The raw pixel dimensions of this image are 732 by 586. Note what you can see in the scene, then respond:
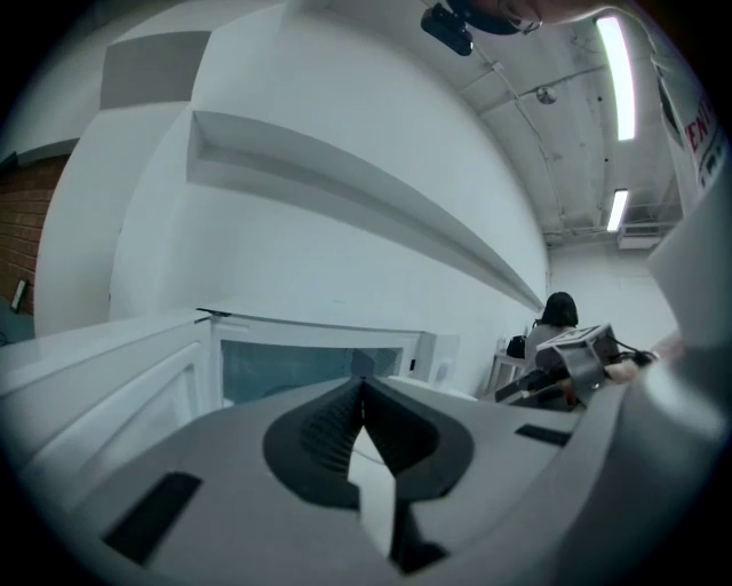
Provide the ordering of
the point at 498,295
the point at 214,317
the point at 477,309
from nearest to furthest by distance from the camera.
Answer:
the point at 214,317
the point at 477,309
the point at 498,295

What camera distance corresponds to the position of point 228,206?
0.402 m

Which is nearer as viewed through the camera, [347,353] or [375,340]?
[375,340]

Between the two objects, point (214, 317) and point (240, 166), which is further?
point (240, 166)

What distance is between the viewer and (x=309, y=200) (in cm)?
52.9

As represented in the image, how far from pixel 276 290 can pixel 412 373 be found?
0.434 m

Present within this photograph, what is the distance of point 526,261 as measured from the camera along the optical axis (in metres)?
1.472

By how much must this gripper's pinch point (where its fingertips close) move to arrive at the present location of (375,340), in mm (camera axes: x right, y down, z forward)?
(7, 21, 156)

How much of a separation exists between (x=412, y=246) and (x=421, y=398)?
76.1 cm

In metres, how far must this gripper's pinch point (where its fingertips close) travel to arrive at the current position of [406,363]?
0.219

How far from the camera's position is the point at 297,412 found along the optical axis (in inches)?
2.42

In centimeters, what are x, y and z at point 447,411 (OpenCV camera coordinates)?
(3.5, 5.0, 6.1)

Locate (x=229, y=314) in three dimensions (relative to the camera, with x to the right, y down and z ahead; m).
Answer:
(-0.154, 0.023, 0.164)

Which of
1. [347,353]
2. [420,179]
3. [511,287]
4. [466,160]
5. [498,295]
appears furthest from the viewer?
[511,287]

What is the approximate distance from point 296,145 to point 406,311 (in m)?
0.736

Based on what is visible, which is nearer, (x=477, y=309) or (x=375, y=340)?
(x=375, y=340)

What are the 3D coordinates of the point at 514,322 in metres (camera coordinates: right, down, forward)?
(1.746, 0.339, 1.662)

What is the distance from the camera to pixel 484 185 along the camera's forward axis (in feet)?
2.970

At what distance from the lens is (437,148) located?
651 mm

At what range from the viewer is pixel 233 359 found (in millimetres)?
342

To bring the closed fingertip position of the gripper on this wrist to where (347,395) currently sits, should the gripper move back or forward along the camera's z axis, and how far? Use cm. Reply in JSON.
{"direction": "back", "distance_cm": 2.1}

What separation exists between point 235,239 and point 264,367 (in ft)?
1.220

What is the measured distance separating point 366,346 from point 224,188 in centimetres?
60.5

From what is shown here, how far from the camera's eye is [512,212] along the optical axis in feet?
4.097

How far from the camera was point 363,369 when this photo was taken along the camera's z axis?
0.403 meters

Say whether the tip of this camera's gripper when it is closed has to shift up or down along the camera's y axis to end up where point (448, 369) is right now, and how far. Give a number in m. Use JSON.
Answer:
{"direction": "down", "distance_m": 0.104}

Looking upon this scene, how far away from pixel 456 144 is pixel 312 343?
4.103 ft
